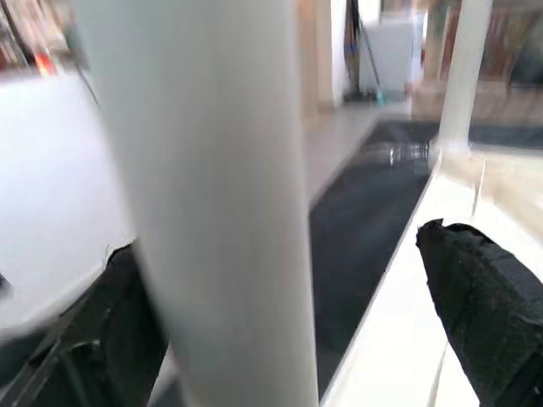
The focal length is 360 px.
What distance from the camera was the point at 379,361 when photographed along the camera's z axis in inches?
9.50

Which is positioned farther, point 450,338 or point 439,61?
point 439,61

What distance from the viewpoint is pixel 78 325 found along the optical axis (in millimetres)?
62

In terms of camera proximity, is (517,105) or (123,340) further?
(517,105)

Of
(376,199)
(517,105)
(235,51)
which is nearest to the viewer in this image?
(235,51)

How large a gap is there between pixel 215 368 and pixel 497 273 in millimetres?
60

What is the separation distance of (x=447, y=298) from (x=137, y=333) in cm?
7.0

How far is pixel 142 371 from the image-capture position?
70 millimetres

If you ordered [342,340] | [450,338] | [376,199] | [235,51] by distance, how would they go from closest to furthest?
[235,51] < [450,338] < [342,340] < [376,199]

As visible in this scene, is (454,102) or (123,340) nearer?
(123,340)

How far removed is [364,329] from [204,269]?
234 millimetres

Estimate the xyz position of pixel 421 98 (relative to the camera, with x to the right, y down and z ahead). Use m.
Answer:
(0.434, -0.304, 1.019)

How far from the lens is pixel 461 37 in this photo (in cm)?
42.4

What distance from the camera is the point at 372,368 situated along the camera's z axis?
23.7 centimetres

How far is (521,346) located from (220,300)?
53 mm

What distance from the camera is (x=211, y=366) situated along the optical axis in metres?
0.073

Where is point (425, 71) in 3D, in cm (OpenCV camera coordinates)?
(45.7, -39.3, 104.5)

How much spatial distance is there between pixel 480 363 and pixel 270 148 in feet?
0.200

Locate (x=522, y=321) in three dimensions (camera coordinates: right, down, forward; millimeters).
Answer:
(43, 20, 61)

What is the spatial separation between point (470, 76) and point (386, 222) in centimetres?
22.1

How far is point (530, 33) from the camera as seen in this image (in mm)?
857

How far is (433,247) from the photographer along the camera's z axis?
9.2 centimetres

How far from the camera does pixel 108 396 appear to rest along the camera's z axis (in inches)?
2.50
